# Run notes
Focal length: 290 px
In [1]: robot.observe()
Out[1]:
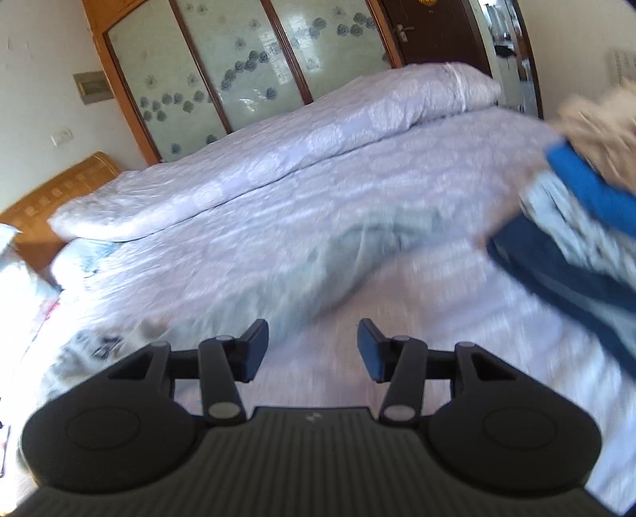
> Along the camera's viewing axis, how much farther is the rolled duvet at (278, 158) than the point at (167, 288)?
27.6 centimetres
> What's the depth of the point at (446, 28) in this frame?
170.7 centimetres
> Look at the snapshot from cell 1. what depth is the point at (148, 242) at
87.9 centimetres
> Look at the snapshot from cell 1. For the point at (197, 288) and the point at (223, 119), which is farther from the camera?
the point at (223, 119)
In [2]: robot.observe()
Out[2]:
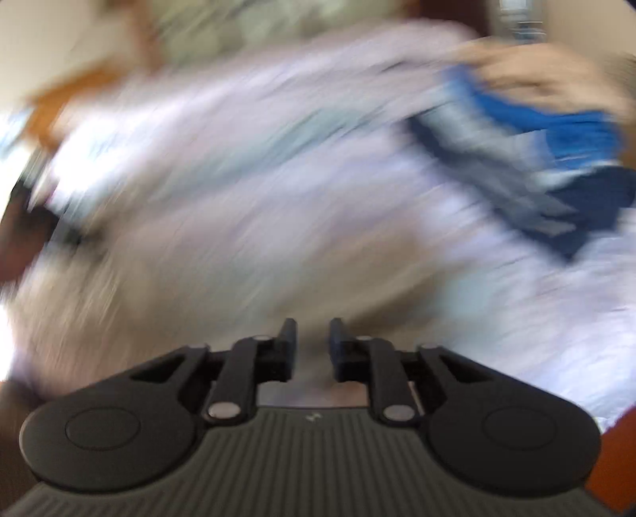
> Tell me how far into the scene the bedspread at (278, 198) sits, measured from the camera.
37.3 centimetres
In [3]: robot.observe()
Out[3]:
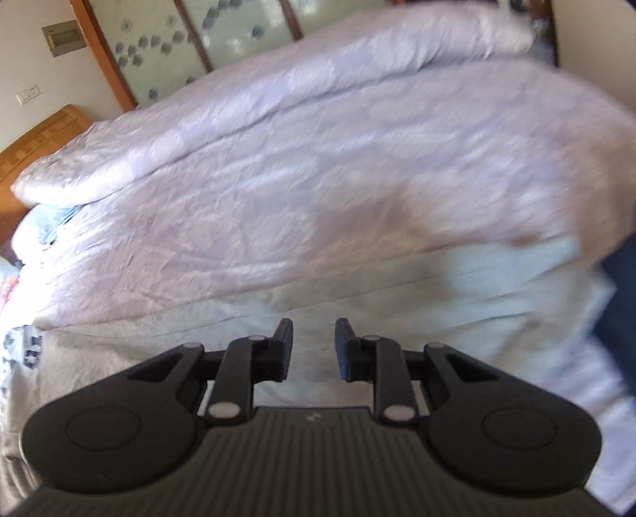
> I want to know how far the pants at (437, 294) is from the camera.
19.0 centimetres
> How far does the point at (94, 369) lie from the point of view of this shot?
24.4 centimetres
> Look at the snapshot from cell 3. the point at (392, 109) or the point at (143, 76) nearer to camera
the point at (392, 109)
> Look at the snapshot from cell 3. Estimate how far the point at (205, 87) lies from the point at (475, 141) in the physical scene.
94.5 centimetres
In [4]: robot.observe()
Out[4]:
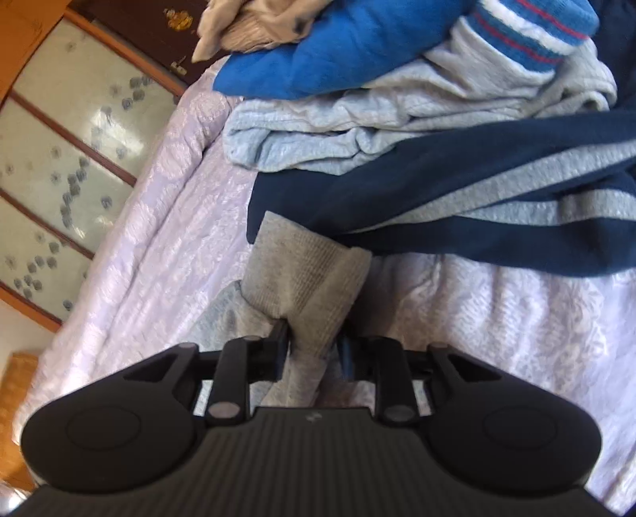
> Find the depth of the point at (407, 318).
13.8 centimetres
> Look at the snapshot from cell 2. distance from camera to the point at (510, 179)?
25.4 centimetres
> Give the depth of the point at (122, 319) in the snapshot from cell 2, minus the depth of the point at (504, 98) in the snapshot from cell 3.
-10.0 centimetres
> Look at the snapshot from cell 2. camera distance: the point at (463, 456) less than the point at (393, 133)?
yes
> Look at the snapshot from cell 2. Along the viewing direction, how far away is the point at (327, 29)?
175.6 centimetres
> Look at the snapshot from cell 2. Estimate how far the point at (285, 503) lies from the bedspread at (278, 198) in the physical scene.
35.9 centimetres
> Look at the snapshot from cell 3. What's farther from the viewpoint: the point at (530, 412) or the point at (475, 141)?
the point at (475, 141)
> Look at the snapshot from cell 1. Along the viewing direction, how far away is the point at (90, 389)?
5.2 centimetres
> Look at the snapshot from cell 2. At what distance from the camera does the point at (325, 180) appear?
38.3 centimetres
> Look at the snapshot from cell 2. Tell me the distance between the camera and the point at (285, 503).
3.4 centimetres
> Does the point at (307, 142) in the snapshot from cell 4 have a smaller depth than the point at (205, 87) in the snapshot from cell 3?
yes
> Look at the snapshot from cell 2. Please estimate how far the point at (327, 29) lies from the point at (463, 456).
243.9 centimetres
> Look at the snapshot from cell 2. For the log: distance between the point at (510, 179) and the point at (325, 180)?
23.1 centimetres
